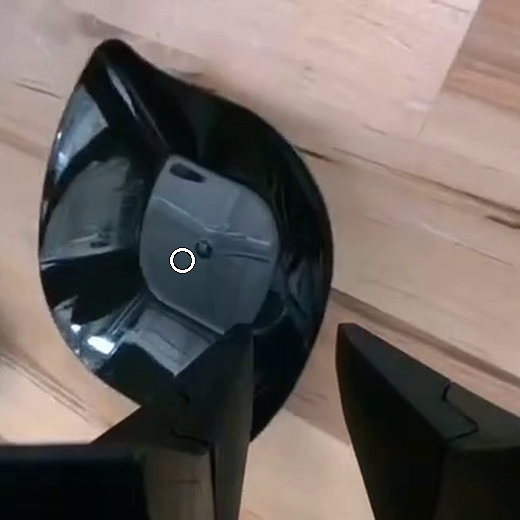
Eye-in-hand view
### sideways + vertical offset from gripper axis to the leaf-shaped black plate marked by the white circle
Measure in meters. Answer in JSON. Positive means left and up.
{"left_m": 0.030, "up_m": 0.012}

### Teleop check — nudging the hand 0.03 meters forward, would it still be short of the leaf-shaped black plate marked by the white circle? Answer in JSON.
{"estimate": false}

